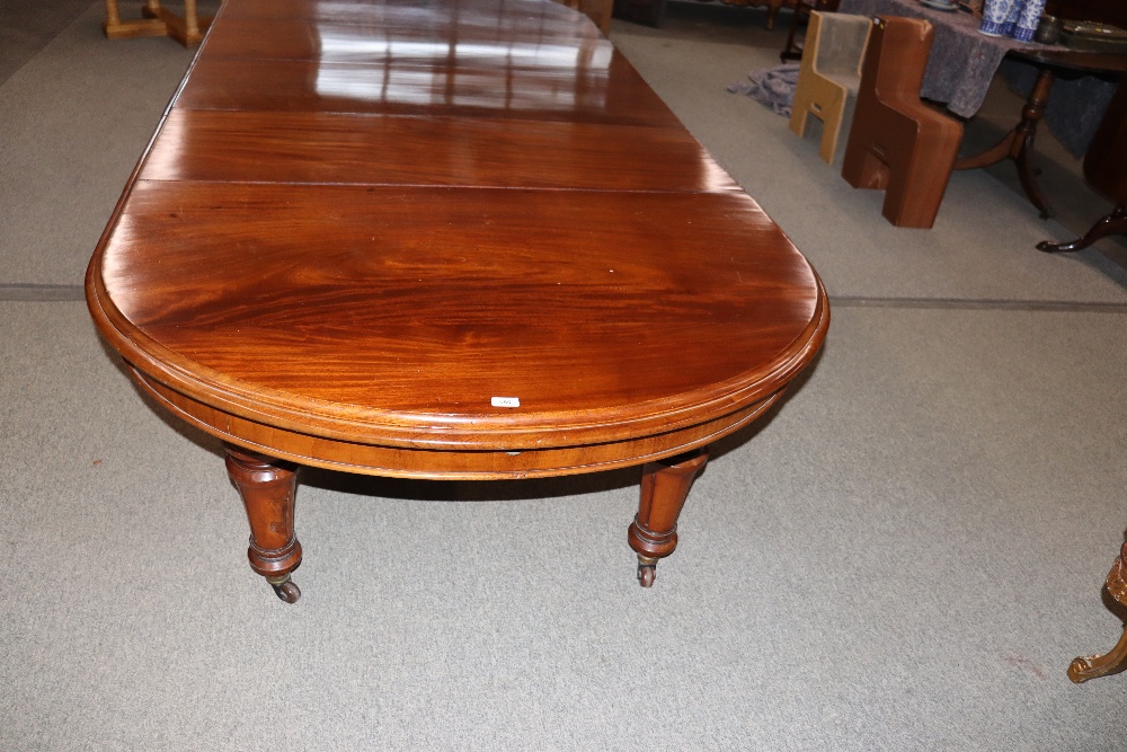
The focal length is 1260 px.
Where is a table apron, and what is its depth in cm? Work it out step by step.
Location: (445, 457)
Endpoints: (134, 380), (752, 421)
Size in pixels = √((752 - 134)² + (421 - 380)²) = 619 px
Real size ≈ 100.0 cm
Depth = focal length × real size / size in pixels = 1260 × 100.0 / 619 = 203.6 cm
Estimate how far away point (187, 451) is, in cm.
275.8
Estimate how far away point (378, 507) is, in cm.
267.6
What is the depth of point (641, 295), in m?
2.24
